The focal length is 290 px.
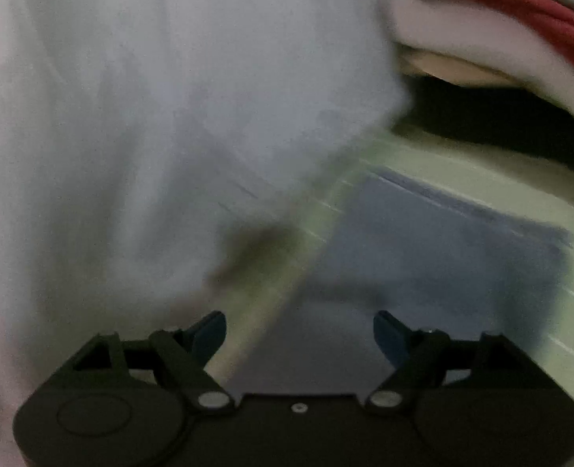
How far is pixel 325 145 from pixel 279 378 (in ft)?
0.699

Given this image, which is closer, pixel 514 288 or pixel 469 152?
pixel 514 288

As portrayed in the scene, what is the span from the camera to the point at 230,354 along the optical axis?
307 millimetres

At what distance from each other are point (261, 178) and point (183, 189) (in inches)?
2.34

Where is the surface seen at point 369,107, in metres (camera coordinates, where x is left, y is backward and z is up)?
(-0.071, -0.235, 0.112)

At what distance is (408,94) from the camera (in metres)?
0.253

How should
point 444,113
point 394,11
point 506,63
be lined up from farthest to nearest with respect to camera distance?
point 444,113 > point 394,11 > point 506,63

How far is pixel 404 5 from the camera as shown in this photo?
0.614 feet

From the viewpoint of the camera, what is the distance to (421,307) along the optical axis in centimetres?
21.0

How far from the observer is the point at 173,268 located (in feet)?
0.712

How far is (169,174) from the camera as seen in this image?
0.610 ft

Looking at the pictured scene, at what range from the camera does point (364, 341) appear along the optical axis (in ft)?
0.737

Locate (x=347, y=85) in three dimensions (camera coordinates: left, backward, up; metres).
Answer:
(-0.048, -0.216, 0.122)

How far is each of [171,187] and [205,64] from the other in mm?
87

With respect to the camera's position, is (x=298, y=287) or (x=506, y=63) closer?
(x=506, y=63)

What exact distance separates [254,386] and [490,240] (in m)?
0.259

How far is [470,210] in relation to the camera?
22.5 centimetres
